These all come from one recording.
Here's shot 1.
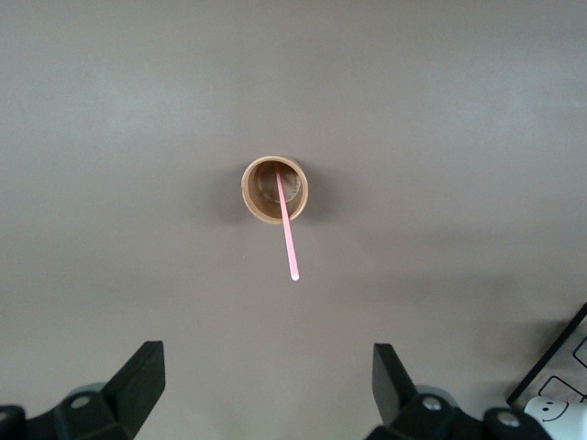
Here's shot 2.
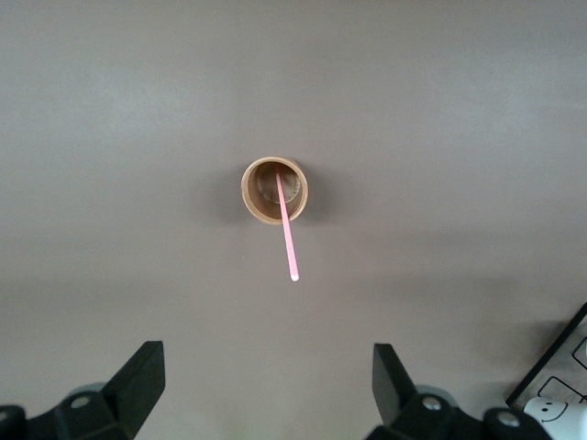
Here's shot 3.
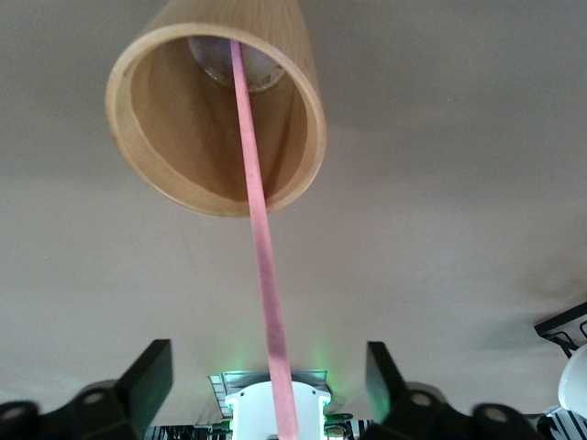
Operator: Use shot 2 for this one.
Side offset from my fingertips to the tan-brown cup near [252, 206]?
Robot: 0.039 metres left.
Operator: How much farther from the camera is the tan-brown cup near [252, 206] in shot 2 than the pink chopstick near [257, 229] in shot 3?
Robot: 0.293 metres.
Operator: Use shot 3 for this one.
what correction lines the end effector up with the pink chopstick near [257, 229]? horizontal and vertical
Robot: 0.005 metres left / 0.059 metres up.
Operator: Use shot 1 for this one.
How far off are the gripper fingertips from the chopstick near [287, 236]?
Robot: Roughly 0.244 metres.
